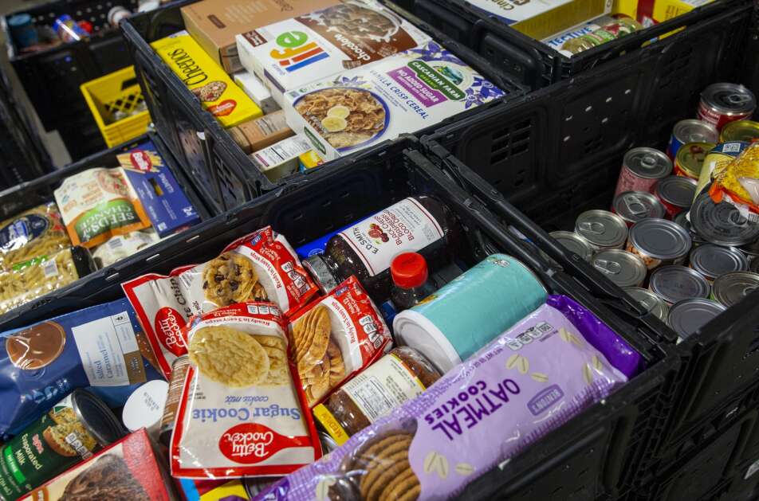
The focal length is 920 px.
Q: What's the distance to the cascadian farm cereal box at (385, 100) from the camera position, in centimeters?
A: 105.3 cm.
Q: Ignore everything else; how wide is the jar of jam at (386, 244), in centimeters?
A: 8.2 cm.
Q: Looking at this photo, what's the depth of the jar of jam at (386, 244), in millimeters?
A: 900 mm.
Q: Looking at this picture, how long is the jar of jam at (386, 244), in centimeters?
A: 15.3 cm.
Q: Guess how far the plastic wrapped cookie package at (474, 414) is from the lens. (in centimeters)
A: 74.4 cm.
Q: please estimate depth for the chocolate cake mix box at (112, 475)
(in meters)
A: 0.771 m.
